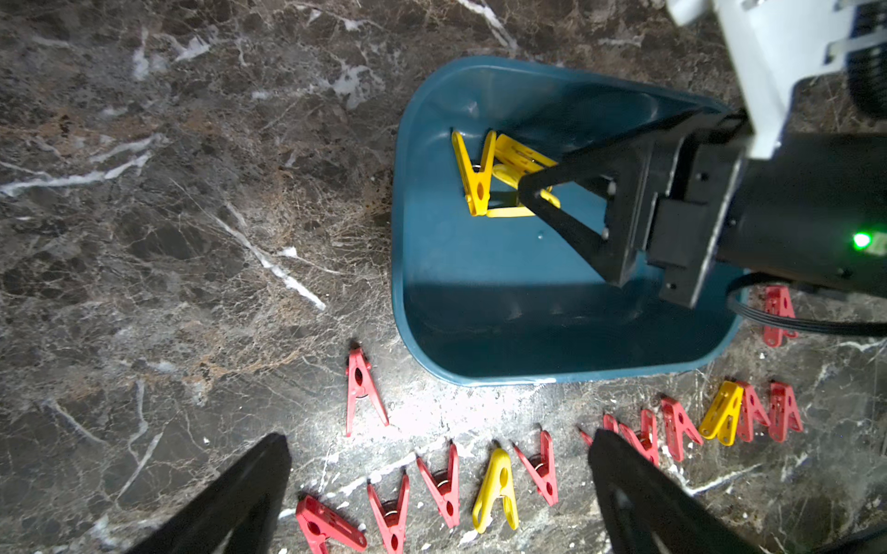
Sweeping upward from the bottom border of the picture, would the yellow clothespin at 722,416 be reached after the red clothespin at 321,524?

yes

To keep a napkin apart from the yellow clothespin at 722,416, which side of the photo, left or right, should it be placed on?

left

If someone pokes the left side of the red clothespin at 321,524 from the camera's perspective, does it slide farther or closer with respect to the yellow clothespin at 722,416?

closer

